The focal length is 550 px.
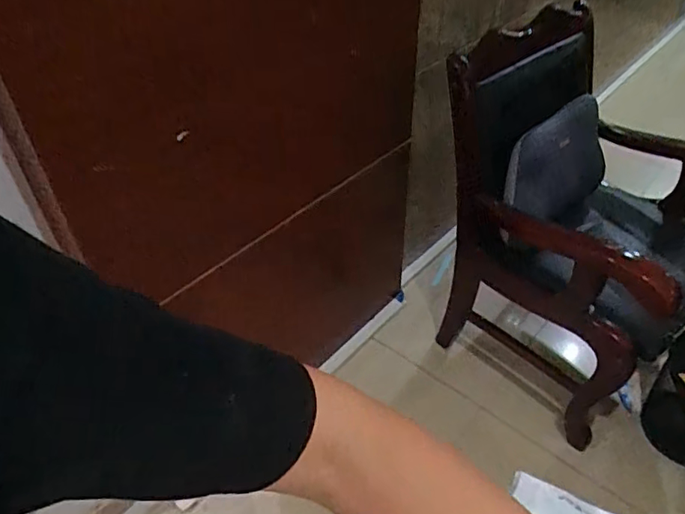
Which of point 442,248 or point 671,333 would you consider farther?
point 442,248

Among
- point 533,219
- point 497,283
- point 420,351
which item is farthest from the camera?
point 420,351

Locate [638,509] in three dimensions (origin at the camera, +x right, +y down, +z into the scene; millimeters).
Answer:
(800, 679, 1442)

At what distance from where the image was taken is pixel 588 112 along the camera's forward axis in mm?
1382

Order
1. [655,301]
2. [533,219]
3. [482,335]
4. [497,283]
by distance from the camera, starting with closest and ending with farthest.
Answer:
[655,301] < [533,219] < [497,283] < [482,335]

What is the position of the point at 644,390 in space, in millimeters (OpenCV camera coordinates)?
(964, 427, 1700)

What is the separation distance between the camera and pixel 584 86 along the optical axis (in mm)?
1545

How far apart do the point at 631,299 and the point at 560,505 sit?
2.989 ft

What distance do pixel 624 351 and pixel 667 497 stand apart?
0.466 m

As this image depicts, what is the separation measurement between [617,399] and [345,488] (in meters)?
1.734

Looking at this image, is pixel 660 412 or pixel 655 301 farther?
pixel 660 412

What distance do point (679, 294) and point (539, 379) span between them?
0.695 meters

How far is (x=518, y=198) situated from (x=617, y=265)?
0.978 ft

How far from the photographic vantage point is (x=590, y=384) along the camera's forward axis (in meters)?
1.428

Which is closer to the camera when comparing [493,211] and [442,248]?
[493,211]

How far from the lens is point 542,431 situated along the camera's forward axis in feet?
5.701

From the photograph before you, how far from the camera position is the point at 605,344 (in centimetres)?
135.9

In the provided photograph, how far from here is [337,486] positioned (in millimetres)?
297

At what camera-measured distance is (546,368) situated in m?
1.718

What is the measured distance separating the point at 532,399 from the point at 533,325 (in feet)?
1.084

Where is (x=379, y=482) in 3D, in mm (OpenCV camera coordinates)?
(21, 122, 296)

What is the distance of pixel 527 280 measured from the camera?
1.479 metres

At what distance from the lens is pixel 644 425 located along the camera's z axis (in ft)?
5.554
